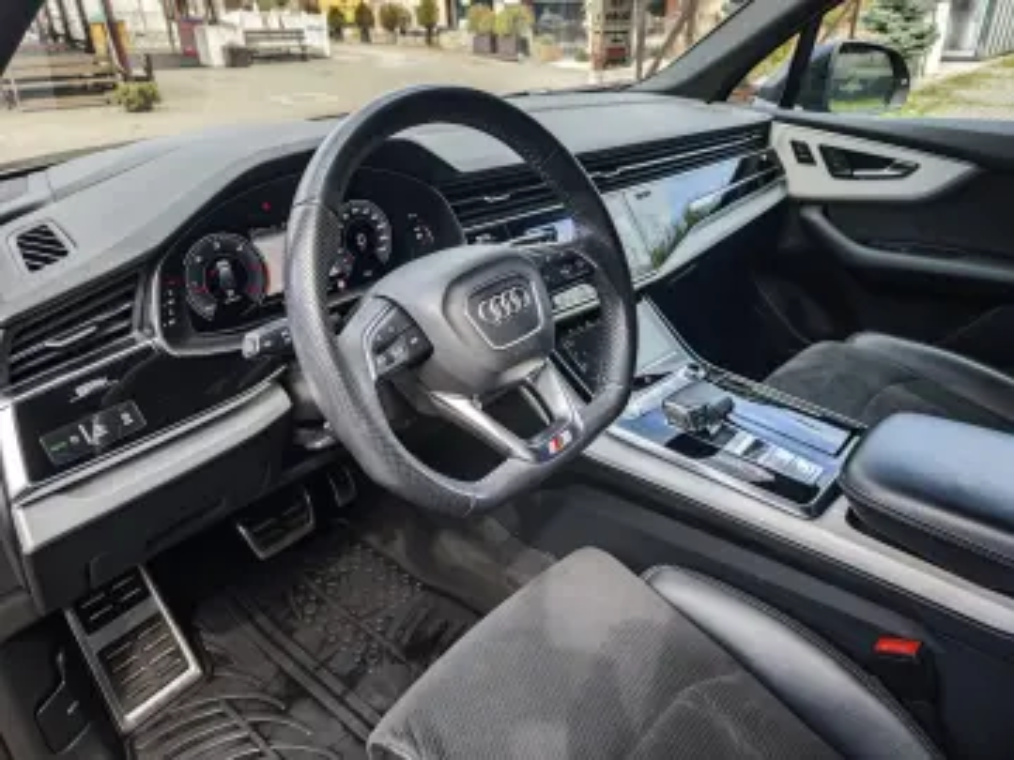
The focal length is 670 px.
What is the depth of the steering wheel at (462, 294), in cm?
61.2
